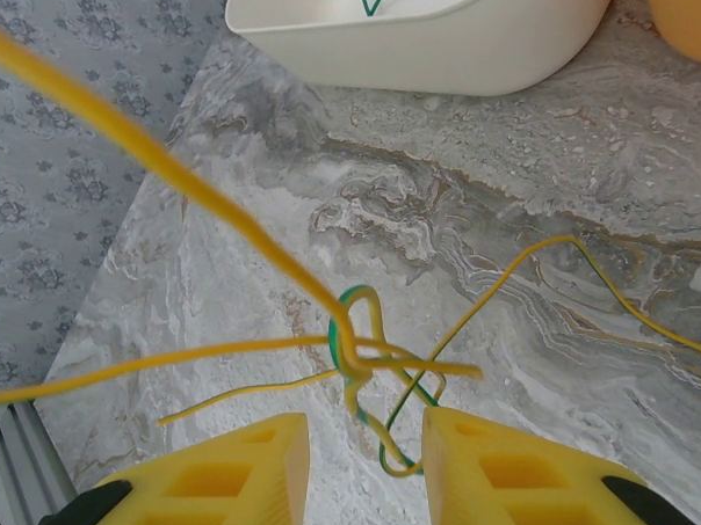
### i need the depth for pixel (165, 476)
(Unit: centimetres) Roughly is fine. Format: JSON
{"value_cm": 7}

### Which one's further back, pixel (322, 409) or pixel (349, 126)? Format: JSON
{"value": "pixel (349, 126)"}

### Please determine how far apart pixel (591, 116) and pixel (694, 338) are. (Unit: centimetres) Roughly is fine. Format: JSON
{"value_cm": 11}

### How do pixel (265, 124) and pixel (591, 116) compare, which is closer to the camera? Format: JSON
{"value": "pixel (591, 116)"}

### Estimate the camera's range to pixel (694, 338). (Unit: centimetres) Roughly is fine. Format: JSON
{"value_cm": 16}

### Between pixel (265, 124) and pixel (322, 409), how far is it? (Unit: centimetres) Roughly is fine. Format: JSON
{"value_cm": 25}

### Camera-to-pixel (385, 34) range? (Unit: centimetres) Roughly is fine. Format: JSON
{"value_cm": 22}

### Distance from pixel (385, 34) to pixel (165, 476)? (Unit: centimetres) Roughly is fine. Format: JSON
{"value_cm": 21}

